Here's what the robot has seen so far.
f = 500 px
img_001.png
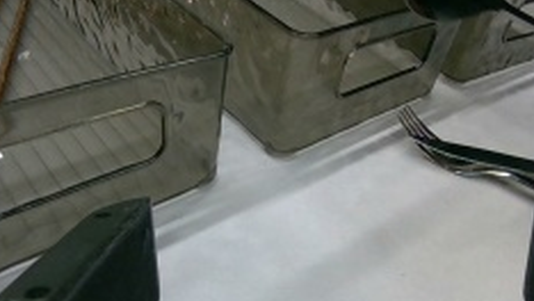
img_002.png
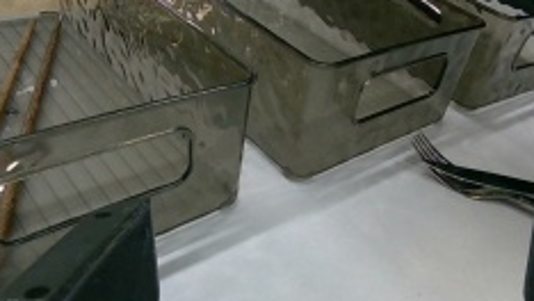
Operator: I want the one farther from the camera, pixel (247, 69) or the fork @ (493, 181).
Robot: My answer is the fork @ (493, 181).
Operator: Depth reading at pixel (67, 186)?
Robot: Around 26.1 centimeters.
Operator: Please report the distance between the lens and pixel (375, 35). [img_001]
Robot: 26.3 centimeters, roughly.
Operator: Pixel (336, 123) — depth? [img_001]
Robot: Roughly 29.4 centimeters from the viewpoint.
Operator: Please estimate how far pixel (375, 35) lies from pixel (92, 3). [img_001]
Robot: That's roughly 17.2 centimeters.
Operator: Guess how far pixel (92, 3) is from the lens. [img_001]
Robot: 31.4 centimeters from the camera.
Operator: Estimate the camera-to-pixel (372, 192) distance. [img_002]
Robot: Around 29.0 centimeters.
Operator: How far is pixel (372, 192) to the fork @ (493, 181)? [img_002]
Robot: My estimate is 7.8 centimeters.
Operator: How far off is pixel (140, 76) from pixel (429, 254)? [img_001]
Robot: Roughly 15.8 centimeters in a straight line.
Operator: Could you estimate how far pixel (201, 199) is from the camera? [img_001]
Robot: Around 24.8 centimeters.
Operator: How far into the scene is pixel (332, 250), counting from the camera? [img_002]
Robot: About 24.9 centimeters from the camera.
